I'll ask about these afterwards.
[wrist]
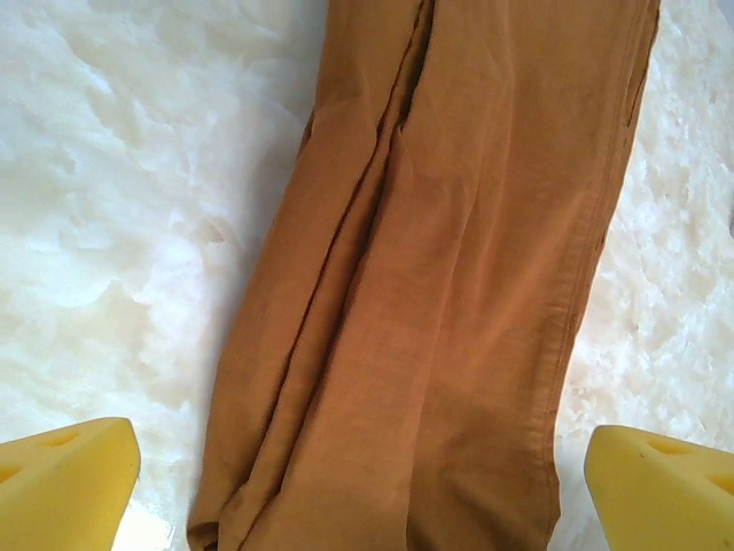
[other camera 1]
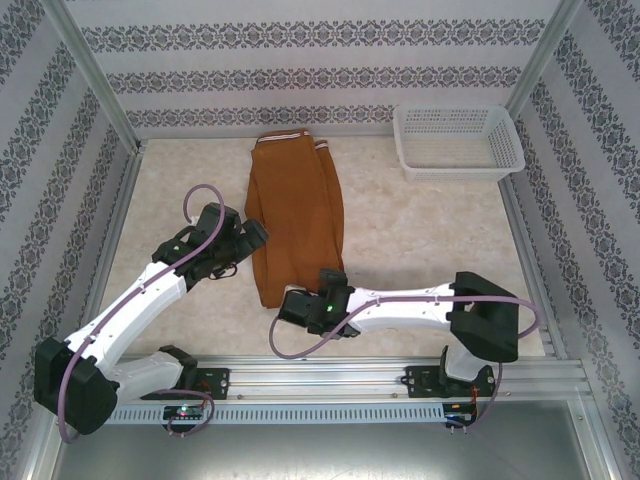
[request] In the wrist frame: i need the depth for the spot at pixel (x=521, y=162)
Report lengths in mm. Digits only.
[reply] 297
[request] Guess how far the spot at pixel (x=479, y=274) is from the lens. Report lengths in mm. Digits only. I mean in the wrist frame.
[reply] 280
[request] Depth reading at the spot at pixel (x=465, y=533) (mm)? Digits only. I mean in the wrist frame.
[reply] 271
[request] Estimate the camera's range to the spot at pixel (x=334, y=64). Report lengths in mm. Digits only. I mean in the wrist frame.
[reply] 220
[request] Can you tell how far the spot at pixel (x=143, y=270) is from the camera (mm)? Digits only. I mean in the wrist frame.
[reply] 205
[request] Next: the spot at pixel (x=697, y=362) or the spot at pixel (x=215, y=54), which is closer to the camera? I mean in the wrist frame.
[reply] spot at pixel (x=215, y=54)
